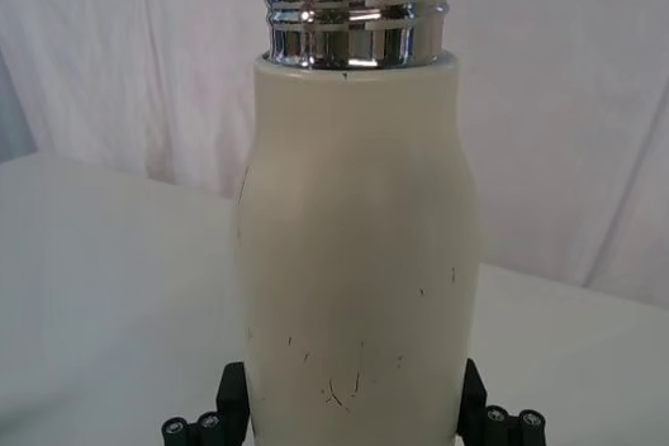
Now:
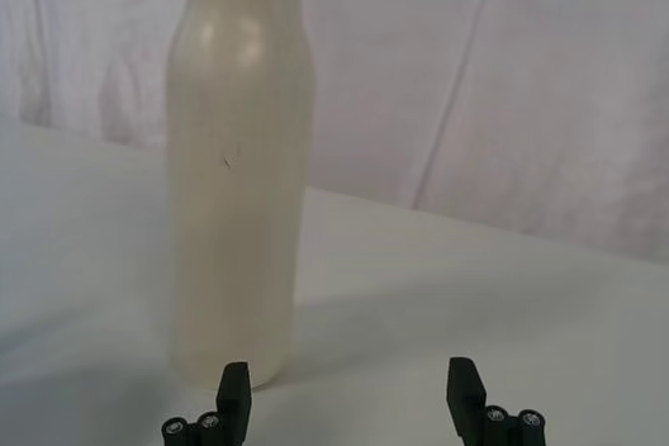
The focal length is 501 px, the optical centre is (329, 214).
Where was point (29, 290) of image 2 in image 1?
[111, 426]
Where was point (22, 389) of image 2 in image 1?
out of view
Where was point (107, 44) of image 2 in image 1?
[222, 91]
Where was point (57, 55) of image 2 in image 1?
[176, 103]
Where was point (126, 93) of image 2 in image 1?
[242, 141]
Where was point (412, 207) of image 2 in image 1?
[588, 283]
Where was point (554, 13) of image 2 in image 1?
out of view
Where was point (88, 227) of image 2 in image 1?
[188, 322]
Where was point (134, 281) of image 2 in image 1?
hidden
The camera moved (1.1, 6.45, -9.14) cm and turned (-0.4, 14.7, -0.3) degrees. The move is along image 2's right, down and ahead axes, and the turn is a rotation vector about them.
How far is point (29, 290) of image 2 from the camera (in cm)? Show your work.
Same point in image 1: (111, 426)
Lens distortion: small
With the camera's turn undone = (111, 426) rotated by (0.4, -14.7, 0.3) degrees = (-66, 455)
Parallax in y = 455 − 290 = 165 px
Pixels from centre = 455 − 214 = 241 px
Depth = (focal length × move down − pixels from centre × move ahead) / parallax = (501 × 6.45 − 241 × (-9.14)) / 165 = (3231.45 − (-2202.74)) / 165 = 5434.19 / 165 = 32.9 cm
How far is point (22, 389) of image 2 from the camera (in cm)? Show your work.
Same point in image 1: out of view, so can't triangulate
Depth ≈ 25.2 cm
